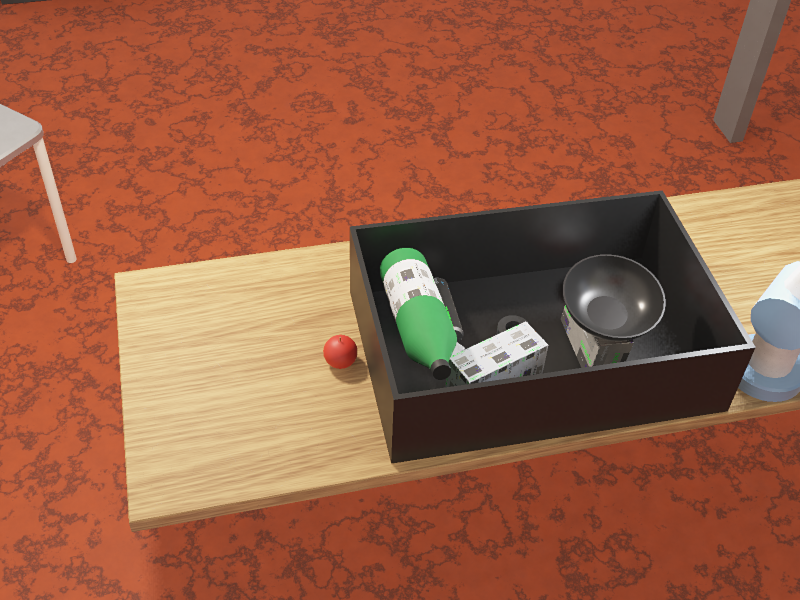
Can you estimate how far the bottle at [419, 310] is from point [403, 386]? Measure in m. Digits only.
0.17

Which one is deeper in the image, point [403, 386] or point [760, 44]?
point [760, 44]

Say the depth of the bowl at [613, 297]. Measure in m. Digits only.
1.78

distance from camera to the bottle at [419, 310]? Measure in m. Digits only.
1.66

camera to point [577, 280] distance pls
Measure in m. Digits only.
1.77

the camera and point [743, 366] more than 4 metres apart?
no

